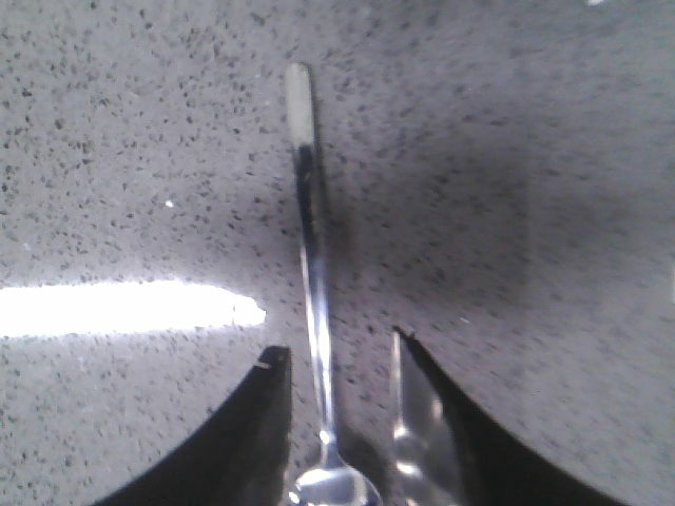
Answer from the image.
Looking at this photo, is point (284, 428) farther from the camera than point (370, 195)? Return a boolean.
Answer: False
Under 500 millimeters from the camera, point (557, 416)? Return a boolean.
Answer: True
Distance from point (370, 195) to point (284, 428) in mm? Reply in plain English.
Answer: It comes to 104 millimeters.
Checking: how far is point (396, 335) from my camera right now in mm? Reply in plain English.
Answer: I'd say 195 millimeters.
